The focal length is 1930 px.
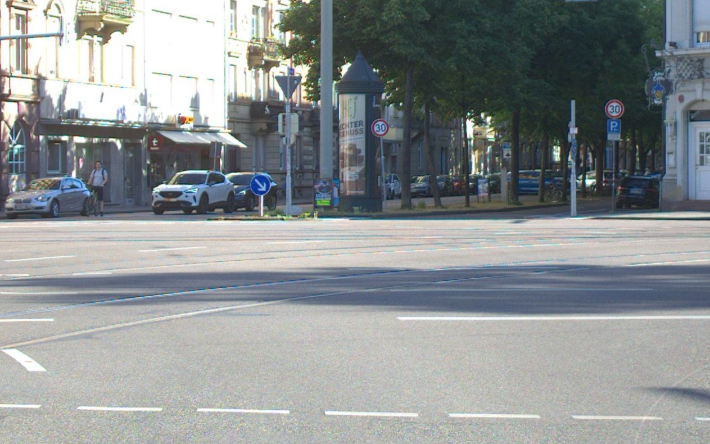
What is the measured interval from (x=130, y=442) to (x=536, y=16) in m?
61.1

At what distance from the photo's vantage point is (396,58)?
70.3 meters

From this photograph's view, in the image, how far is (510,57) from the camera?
227 feet

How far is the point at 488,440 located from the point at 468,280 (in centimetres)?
1176

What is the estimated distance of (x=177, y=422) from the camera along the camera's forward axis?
10590 mm

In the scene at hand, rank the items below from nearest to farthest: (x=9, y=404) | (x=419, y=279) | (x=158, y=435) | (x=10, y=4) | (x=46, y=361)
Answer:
(x=158, y=435), (x=9, y=404), (x=46, y=361), (x=419, y=279), (x=10, y=4)

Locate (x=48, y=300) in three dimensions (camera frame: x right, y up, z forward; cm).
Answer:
(-301, -76, 1890)

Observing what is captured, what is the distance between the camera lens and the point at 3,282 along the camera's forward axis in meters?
21.2

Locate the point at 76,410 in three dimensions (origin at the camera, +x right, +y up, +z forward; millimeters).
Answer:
(-1554, -1047, 10751)

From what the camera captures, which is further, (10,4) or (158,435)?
(10,4)

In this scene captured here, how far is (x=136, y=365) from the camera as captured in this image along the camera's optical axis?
13.1 metres

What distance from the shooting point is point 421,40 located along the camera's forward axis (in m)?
67.4

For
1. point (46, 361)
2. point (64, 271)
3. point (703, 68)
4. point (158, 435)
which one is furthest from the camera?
point (703, 68)

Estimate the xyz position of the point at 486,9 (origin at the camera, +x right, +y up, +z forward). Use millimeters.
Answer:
(4698, 7553, 68717)

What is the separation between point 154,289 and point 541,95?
59681 mm

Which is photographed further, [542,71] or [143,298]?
[542,71]

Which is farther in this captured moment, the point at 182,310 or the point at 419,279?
the point at 419,279

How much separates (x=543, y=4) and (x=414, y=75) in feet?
24.7

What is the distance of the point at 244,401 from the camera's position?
11.3 m

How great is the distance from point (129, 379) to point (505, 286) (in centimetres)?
913

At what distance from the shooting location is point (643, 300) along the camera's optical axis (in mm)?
19311

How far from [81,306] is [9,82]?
184 ft

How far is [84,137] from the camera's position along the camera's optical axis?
259 ft
